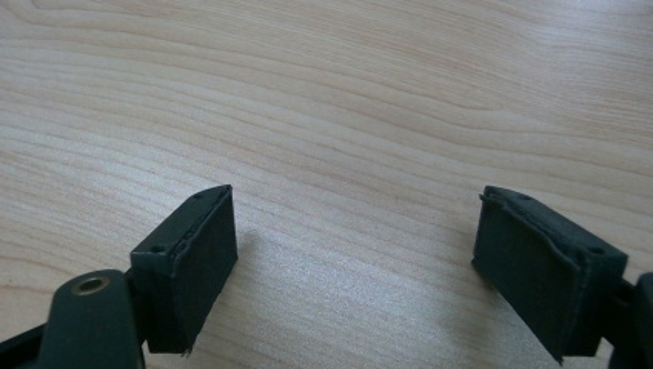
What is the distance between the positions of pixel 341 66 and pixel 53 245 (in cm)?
12.2

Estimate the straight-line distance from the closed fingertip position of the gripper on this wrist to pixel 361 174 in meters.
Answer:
0.01

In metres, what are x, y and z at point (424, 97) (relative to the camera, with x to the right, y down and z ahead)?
(0.040, -0.035, 0.135)

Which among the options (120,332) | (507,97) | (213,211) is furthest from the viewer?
(507,97)

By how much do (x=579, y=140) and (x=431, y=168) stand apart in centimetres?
5.8

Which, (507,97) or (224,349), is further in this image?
(507,97)

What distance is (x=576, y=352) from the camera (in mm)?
61

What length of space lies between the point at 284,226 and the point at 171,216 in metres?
0.04

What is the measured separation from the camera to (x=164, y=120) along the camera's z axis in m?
0.13

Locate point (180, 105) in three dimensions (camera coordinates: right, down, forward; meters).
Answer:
(-0.058, -0.032, 0.133)

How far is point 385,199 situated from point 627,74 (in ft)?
0.40

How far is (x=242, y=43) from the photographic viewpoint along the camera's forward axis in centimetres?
15.1

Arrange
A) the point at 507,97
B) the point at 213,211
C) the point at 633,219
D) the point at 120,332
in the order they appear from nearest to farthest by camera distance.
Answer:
the point at 120,332 → the point at 213,211 → the point at 633,219 → the point at 507,97

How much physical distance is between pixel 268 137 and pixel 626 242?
0.12m

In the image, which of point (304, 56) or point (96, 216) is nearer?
point (96, 216)

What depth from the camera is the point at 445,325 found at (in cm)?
9.4

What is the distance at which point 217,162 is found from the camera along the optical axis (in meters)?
0.12

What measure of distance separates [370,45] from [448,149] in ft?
0.20

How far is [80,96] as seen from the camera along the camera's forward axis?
13.6 centimetres

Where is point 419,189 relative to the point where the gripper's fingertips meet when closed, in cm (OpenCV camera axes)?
(2.3, -0.5, 0.2)

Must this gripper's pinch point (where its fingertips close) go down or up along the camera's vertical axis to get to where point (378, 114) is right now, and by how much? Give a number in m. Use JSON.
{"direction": "up", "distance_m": 0.034}

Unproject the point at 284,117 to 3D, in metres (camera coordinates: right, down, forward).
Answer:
(-0.016, -0.026, 0.130)

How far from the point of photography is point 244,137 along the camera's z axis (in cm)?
12.5

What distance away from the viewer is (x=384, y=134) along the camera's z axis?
0.413 ft

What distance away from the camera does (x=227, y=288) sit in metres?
0.10

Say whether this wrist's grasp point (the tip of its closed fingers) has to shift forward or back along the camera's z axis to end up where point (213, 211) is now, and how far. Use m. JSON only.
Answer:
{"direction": "back", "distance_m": 0.037}
